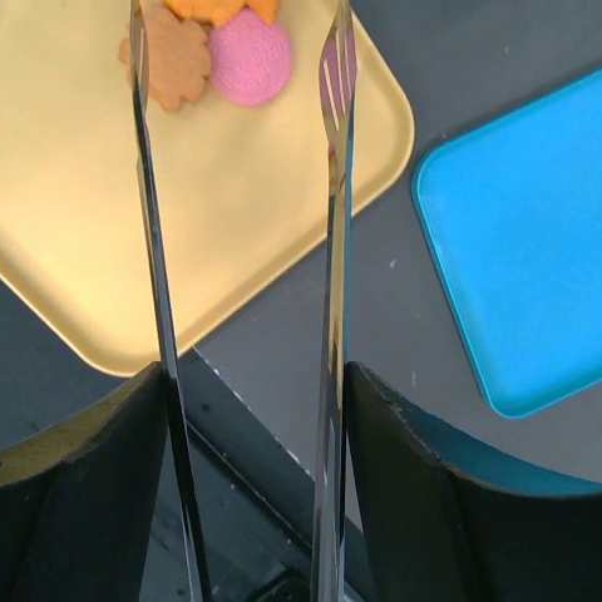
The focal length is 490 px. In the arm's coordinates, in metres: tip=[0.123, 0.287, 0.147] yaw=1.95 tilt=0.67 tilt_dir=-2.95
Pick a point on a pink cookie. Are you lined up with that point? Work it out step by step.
Pink cookie: pixel (251, 50)
Where the gripper would land, going straight down: (224, 289)
Error right in the image ≈ 0.013 m
Error up in the image ≈ 0.123 m
Image right, in the arm's axes = (cos(yaw), sin(yaw)) = (cos(1.95), sin(1.95)) = (-0.370, 0.929)
Image up, in the arm's axes = (-sin(yaw), cos(yaw)) = (-0.929, -0.370)
Move = error right · image right + error up · image up = 0.013 · (-0.370, 0.929) + 0.123 · (-0.929, -0.370) = (-0.119, -0.033) m
Goal = tip + move = (0.123, 0.287) + (-0.119, -0.033) = (0.004, 0.254) m
Length of the move = √((-0.119)² + (-0.033)²) = 0.123 m
Lined up (within 0.02 m)? 0.123 ≥ 0.02, so no
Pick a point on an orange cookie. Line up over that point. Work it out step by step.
Orange cookie: pixel (178, 43)
Where the gripper would land, going straight down: (224, 289)
Error right in the image ≈ -0.022 m
Error up in the image ≈ 0.123 m
Image right, in the arm's axes = (cos(yaw), sin(yaw)) = (cos(1.95), sin(1.95)) = (-0.370, 0.929)
Image up, in the arm's axes = (-sin(yaw), cos(yaw)) = (-0.929, -0.370)
Move = error right · image right + error up · image up = -0.022 · (-0.370, 0.929) + 0.123 · (-0.929, -0.370) = (-0.106, -0.066) m
Goal = tip + move = (0.123, 0.287) + (-0.106, -0.066) = (0.017, 0.221) m
Length of the move = √((-0.106)² + (-0.066)²) = 0.125 m
Lined up to begin with (within 0.02 m)? 0.125 ≥ 0.02, so no
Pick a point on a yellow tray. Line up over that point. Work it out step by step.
Yellow tray: pixel (6, 124)
Where the gripper would land, going straight down: (224, 289)
Error right in the image ≈ -0.107 m
Error up in the image ≈ 0.086 m
Image right, in the arm's axes = (cos(yaw), sin(yaw)) = (cos(1.95), sin(1.95)) = (-0.370, 0.929)
Image up, in the arm's axes = (-sin(yaw), cos(yaw)) = (-0.929, -0.370)
Move = error right · image right + error up · image up = -0.107 · (-0.370, 0.929) + 0.086 · (-0.929, -0.370) = (-0.040, -0.131) m
Goal = tip + move = (0.123, 0.287) + (-0.040, -0.131) = (0.083, 0.156) m
Length of the move = √((-0.040)² + (-0.131)²) = 0.137 m
Lined up to begin with (within 0.02 m)? 0.137 ≥ 0.02, so no
